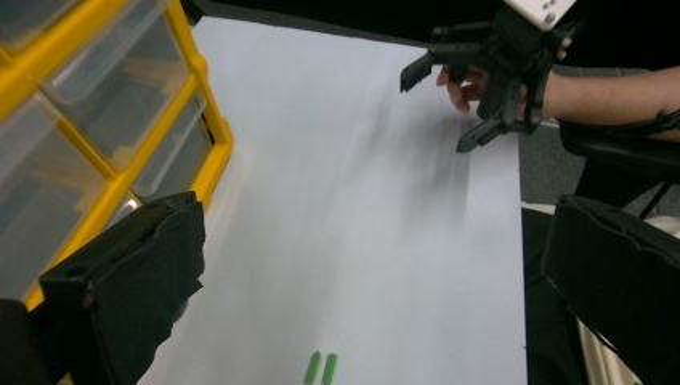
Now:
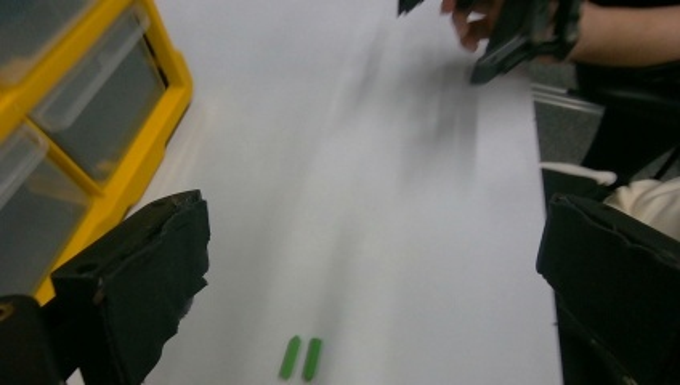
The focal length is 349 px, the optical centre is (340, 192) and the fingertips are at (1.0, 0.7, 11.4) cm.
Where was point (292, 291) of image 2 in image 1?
[313, 315]
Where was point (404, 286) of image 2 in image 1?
[404, 313]
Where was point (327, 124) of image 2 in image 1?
[343, 172]
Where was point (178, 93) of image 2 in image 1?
[223, 149]
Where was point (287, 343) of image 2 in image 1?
[310, 356]
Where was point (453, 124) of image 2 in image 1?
[448, 174]
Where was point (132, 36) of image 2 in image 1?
[194, 117]
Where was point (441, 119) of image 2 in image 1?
[438, 170]
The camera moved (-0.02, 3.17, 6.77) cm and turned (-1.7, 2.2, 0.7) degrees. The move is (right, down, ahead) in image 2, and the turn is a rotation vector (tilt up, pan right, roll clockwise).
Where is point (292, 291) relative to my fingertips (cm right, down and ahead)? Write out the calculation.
In image 1: (313, 315)
Lens distortion: small, but there's too little parallax to triangulate reliably
Depth ≈ 24.9 cm
Right of the camera = (x − centre x) × depth / focal length = (292 − 340) × 24.9 / 349 = -3.4 cm
Down from the camera = (y − centre y) × depth / focal length = (291 − 192) × 24.9 / 349 = 7.1 cm
Offset = (right, down, depth) − fingertips = (-3.4, 7.1, 24.9) − (1.0, 0.7, 11.4) = (-4.4, 6.4, 13.5) cm
Would the fingertips close on that exact spot? no
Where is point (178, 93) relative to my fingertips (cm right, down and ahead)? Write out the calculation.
In image 1: (223, 149)
Lens distortion: small
Corrected for the turn = (223, 149) rotated by (1.7, -2.2, -0.7) degrees = (207, 139)
Shift in y = 139 − 93 = 46 px
Pixels from centre = 139 − 192 = -53 px
Depth = (focal length × move down − pixels from centre × move ahead) / shift = (349 × 3.17 − (-53) × 6.77) / 46 = (1106.33 − (-358.81)) / 46 = 1465.14 / 46 = 31.9 cm
Right of the camera = (x − centre x) × depth / focal length = (178 − 340) × 31.9 / 349 = -14.8 cm
Down from the camera = (y − centre y) × depth / focal length = (93 − 192) × 31.9 / 349 = -9.0 cm
Offset = (right, down, depth) − fingertips = (-14.8, -9.0, 31.9) − (1.0, 0.7, 11.4) = (-15.8, -9.7, 20.5) cm
Would the fingertips close on that exact spot? no
